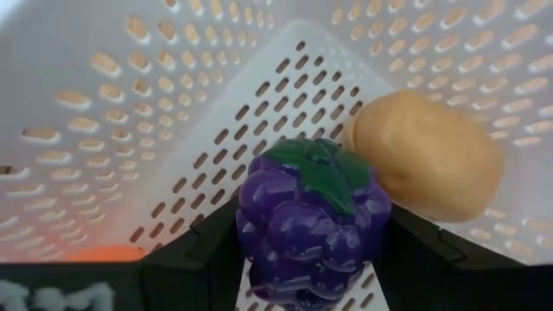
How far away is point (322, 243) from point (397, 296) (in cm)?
3.0

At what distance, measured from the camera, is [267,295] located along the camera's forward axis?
7.7 centimetres

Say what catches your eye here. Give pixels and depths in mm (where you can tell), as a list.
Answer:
- white tupperware (173, 103)
- tan potato (429, 164): 96 mm
- purple grapes (308, 225): 68 mm

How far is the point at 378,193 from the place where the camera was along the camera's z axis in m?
0.077

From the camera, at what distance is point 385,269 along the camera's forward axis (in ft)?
0.274

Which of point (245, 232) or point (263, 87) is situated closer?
point (245, 232)

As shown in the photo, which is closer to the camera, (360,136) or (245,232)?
(245,232)

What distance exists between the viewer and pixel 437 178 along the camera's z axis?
0.315 ft

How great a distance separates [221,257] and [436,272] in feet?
0.160

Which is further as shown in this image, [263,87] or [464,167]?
[263,87]

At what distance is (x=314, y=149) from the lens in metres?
0.081

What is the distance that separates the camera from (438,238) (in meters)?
0.067

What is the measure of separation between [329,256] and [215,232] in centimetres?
2.9

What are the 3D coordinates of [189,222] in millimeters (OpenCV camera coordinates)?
(-40, 30, 128)

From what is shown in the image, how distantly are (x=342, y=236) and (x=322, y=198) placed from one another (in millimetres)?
10

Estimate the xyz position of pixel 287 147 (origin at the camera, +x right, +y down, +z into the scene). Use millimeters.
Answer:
(3, -3, 84)

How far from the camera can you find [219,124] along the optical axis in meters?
0.129

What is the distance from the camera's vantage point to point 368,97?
0.134 meters
